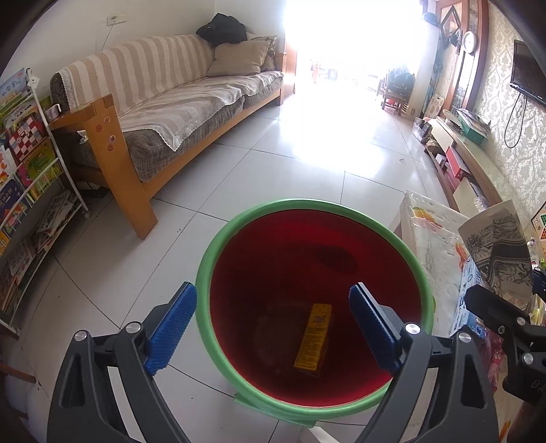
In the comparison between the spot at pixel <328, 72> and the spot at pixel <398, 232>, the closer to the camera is the spot at pixel <398, 232>.
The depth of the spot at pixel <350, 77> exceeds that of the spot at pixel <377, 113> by 4.2 ft.
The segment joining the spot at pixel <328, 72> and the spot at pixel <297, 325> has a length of 16.1 ft.
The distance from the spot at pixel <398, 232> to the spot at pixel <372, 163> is 3.6 ft.
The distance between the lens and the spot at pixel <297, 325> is 1.2 ft.
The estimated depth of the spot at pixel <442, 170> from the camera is 3.9 ft.
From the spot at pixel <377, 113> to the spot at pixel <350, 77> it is 7.4 ft.
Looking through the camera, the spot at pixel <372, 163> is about 4.1 ft away.
